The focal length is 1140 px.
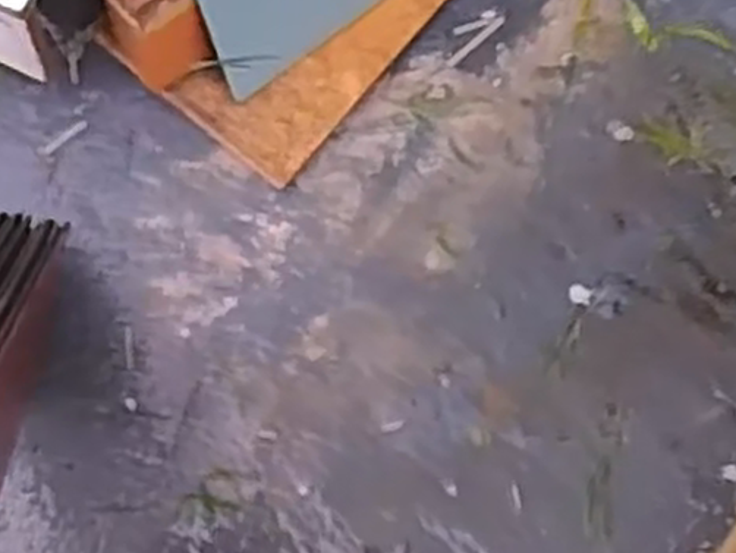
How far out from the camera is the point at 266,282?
1.347m

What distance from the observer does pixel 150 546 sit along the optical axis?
4.181ft

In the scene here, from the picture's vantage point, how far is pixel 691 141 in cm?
144.8

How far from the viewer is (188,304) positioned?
52.27 inches

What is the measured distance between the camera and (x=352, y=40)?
4.514 ft

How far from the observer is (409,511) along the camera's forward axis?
1320 mm

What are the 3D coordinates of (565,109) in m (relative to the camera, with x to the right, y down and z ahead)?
(0.232, -0.202, 1.435)

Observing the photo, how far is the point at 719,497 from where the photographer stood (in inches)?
54.01

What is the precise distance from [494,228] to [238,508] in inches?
17.70

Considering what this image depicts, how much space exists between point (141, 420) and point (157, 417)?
19 mm

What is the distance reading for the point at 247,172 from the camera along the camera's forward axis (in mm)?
1355

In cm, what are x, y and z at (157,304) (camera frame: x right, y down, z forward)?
(-24.9, 3.3, 132.2)

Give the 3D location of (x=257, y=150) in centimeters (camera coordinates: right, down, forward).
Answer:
(-13.3, -14.9, 134.4)

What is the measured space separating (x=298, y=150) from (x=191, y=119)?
13.3cm

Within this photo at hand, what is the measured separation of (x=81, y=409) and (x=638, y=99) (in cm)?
76.9

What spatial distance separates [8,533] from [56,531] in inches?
2.16

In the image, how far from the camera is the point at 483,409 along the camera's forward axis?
4.450 ft

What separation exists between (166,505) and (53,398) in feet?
0.588
